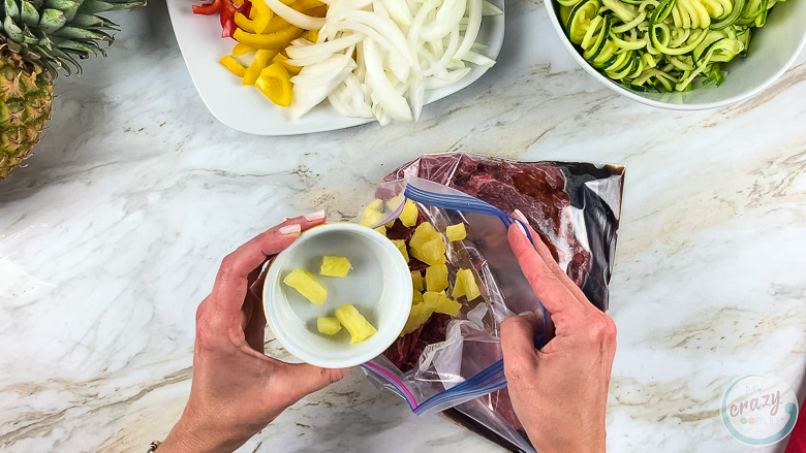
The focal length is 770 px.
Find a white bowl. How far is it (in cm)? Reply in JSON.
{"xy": [357, 289], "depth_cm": 55.8}
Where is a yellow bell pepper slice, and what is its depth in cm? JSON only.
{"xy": [269, 38], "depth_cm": 64.9}
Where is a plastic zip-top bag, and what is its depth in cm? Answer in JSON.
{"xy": [468, 326], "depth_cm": 62.0}
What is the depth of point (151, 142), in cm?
70.5
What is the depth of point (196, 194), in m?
0.70
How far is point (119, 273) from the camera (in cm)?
70.3
